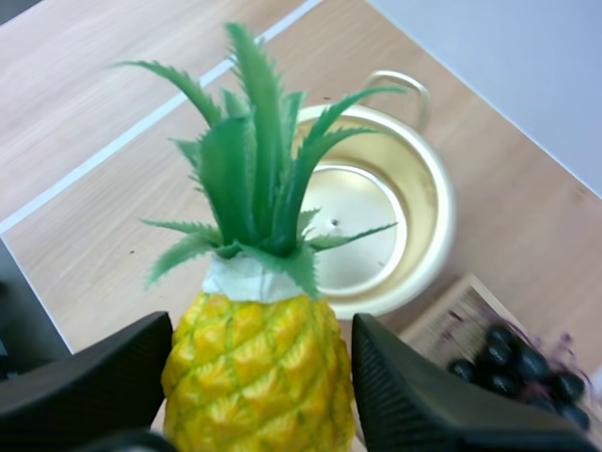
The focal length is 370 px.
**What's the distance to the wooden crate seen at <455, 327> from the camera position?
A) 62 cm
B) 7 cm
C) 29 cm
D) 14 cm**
C

